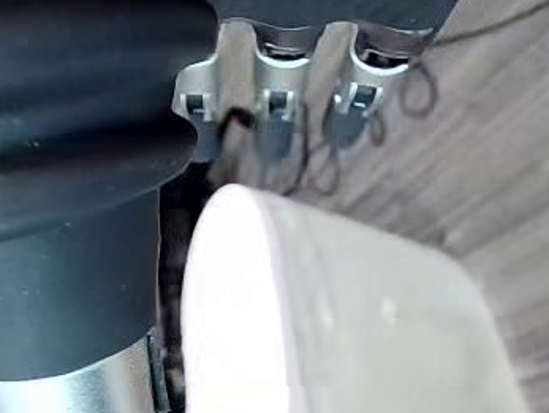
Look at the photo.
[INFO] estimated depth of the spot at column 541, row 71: 0.756 metres
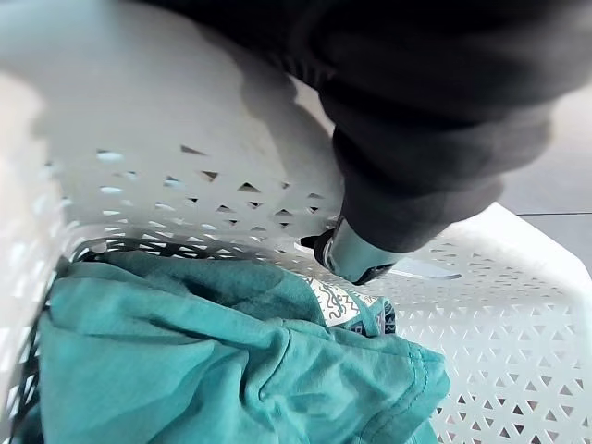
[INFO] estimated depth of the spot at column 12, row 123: 0.068 metres
